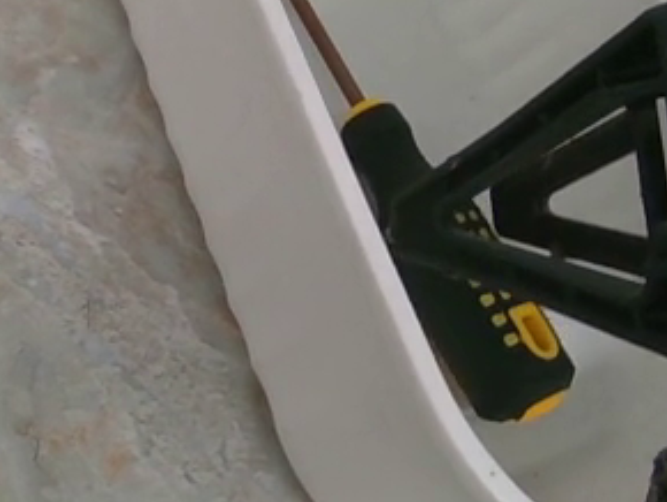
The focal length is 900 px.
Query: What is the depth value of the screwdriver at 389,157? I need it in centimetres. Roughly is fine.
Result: Approx. 26 centimetres.
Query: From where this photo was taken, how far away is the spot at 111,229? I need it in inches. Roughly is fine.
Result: Approx. 8 inches.
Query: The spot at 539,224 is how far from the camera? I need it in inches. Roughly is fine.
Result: Approx. 10 inches.
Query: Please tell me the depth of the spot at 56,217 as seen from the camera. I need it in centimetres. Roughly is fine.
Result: Approx. 21 centimetres.
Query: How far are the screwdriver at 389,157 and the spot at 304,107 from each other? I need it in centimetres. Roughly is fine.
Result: Approx. 8 centimetres.
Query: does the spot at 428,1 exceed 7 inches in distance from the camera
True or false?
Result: True.
